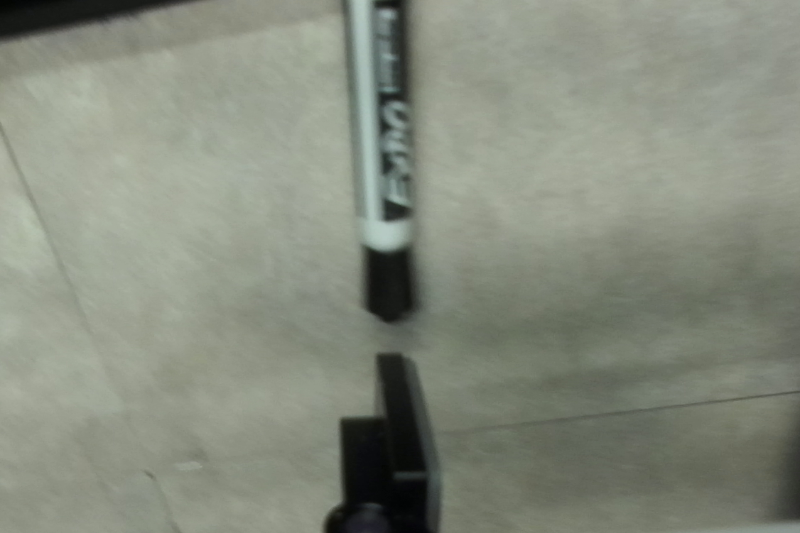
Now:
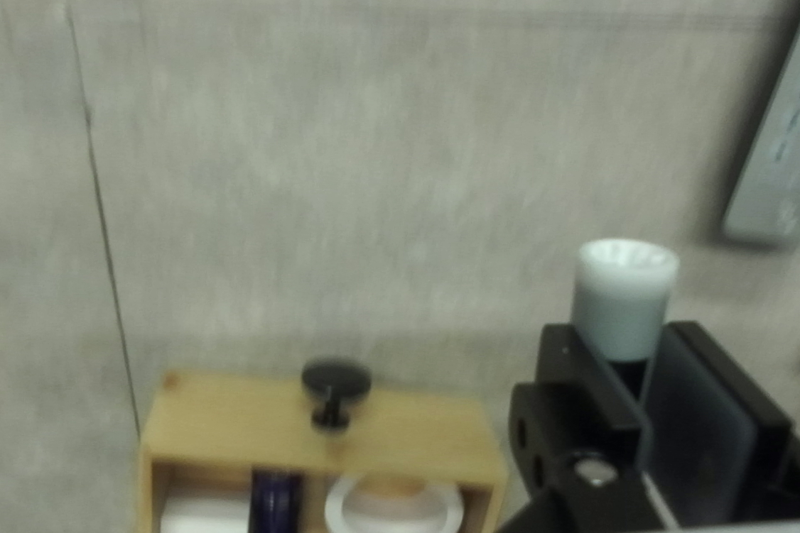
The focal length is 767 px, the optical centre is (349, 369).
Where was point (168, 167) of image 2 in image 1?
out of view
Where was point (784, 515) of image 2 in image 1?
on the gripper
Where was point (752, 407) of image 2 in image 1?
on the gripper
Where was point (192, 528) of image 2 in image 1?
out of view
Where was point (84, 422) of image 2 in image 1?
out of view
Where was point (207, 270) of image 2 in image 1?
out of view
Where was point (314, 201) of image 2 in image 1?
out of view
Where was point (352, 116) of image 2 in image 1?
hidden
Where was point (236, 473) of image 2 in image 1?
out of view
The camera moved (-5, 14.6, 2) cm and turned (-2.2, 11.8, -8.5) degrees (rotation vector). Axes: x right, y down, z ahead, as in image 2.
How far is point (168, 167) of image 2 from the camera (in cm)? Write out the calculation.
In image 1: out of view, so can't triangulate
Depth by eye ≈ 31.5 cm
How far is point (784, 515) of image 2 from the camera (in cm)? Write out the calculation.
In image 1: it moves with the camera, so can't triangulate
Depth by eye ≈ 11.7 cm
